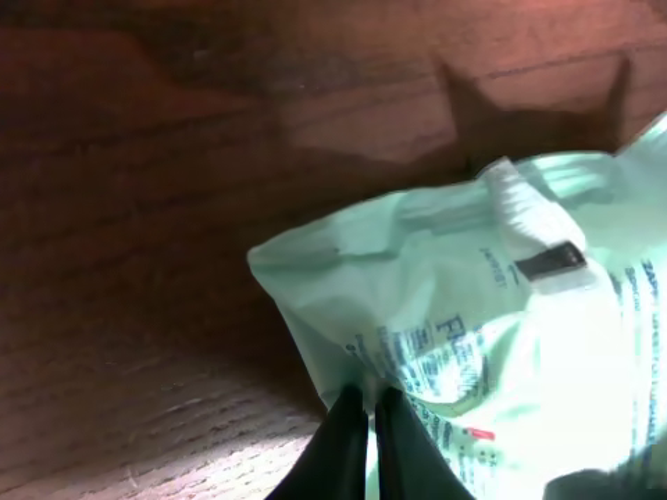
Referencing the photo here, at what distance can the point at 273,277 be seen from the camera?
0.074 m

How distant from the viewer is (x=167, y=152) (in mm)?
63

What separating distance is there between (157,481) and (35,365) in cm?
3.2

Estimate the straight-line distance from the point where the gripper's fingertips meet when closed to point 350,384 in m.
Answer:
0.016

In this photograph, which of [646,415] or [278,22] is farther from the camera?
[646,415]

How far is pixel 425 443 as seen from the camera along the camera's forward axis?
0.221 feet

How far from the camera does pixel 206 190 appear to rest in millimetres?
66

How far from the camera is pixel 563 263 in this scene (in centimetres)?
7.2

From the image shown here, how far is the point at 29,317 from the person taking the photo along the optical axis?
65 millimetres

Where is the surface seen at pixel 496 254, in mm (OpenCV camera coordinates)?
(28, 1, 75)

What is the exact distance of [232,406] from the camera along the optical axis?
0.083 m

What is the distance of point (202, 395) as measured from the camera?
80 mm

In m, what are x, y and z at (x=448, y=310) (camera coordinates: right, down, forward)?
(0.019, 0.010, 0.073)

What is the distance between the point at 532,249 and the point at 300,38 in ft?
0.162

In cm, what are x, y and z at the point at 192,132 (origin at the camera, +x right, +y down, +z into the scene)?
(-1.9, -1.6, 6.3)

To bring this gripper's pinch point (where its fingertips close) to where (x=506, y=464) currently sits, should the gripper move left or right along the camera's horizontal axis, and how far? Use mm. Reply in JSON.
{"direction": "right", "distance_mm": 27}

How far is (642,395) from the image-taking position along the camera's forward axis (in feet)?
0.264

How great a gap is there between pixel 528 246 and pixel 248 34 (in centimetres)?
5.4

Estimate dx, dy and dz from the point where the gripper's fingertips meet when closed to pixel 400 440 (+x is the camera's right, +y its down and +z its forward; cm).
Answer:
(0.4, -0.4, -2.6)

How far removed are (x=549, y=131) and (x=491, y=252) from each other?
30mm

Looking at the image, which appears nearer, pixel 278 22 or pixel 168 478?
pixel 278 22
